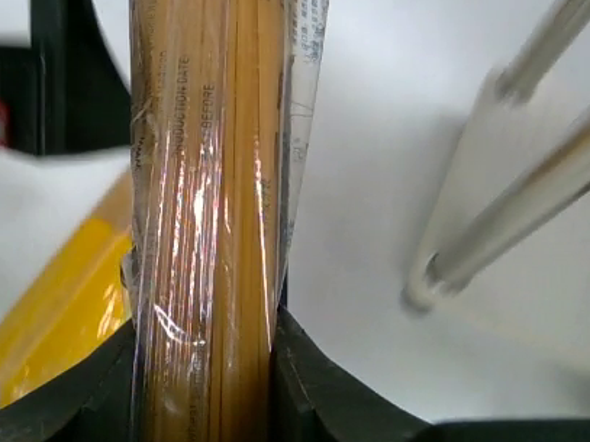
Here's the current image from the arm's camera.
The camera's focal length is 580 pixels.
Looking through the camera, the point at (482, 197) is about 40 centimeters away.
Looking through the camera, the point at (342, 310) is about 43 centimeters away.
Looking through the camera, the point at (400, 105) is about 52 centimeters away.
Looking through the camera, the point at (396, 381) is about 42 centimeters away.
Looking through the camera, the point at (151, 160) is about 11 centimeters away.
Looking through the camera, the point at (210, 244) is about 11 centimeters away.
